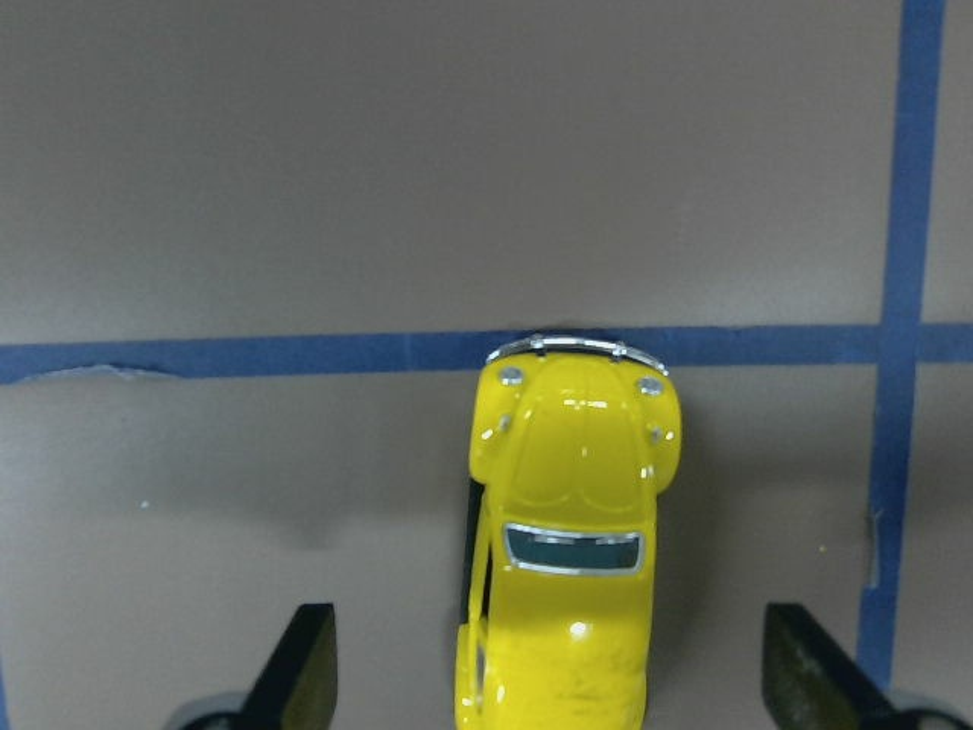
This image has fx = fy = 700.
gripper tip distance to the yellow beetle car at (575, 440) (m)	0.044
